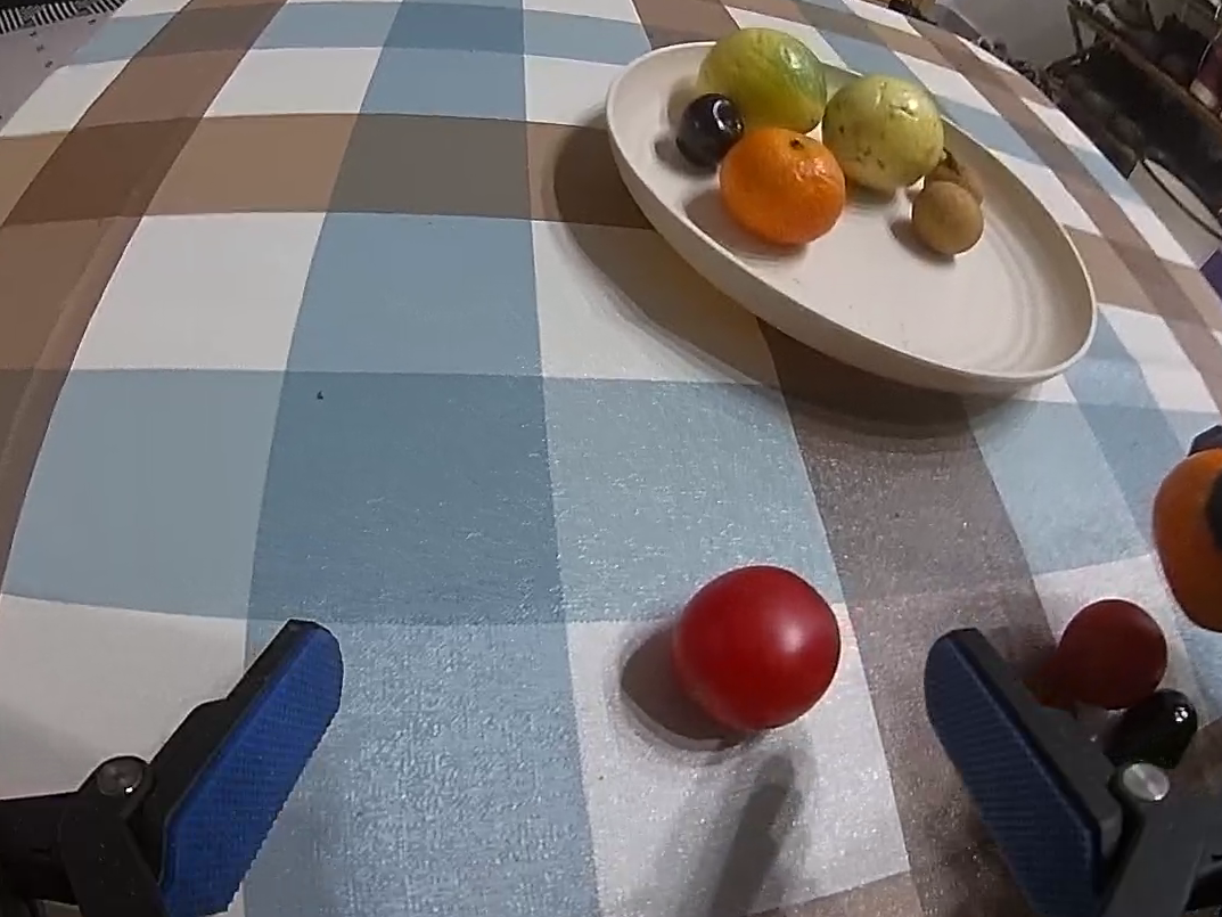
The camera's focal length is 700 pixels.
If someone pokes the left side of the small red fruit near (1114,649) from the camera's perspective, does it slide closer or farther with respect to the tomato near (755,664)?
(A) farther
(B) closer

A

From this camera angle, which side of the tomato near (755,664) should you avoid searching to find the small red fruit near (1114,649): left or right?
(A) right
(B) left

B

